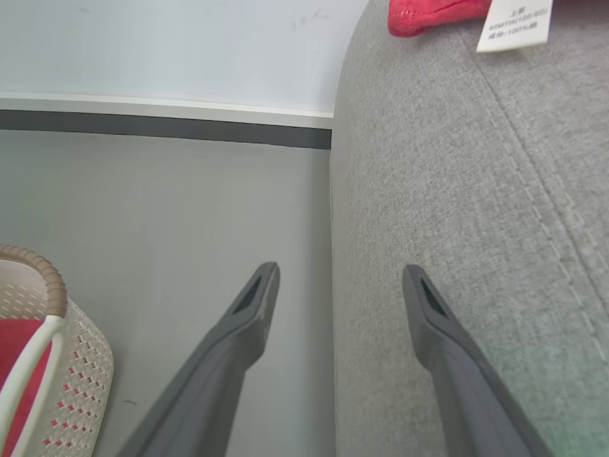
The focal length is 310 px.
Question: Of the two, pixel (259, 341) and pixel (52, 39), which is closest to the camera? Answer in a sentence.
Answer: Pixel (259, 341) is closer.

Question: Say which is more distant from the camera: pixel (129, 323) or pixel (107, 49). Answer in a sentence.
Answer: The farther one is pixel (107, 49).

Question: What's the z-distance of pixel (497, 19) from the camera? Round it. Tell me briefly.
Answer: Looks like 12 cm.

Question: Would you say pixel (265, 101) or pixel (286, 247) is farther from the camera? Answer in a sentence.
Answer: I'd go with pixel (265, 101).

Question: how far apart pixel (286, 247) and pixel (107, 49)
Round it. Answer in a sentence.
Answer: My estimate is 38 cm.

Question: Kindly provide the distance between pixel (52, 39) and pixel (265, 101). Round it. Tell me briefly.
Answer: Roughly 30 cm in a straight line.

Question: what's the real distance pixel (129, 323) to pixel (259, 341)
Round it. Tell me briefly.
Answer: Around 36 cm, point to point.

